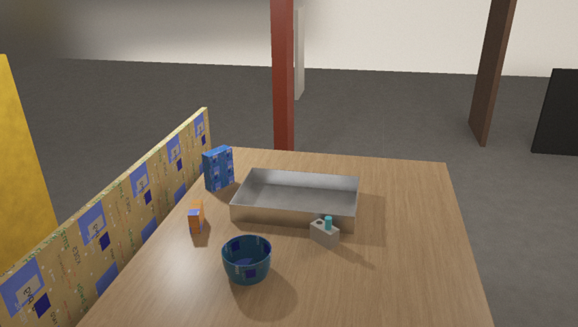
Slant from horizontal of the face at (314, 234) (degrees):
90
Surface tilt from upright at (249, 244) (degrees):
7
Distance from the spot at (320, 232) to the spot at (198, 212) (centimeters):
32
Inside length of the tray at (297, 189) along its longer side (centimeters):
33
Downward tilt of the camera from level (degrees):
26
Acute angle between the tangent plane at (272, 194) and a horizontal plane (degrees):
0
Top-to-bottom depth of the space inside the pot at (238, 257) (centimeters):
6
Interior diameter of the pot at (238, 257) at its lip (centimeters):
11
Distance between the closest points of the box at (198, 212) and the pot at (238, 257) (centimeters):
15
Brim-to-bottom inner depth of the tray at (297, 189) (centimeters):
5
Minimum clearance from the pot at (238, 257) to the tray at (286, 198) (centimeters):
13
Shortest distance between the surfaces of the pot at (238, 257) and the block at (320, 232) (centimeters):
14
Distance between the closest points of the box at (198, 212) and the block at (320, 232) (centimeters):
29
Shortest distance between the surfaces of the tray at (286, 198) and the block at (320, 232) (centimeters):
1
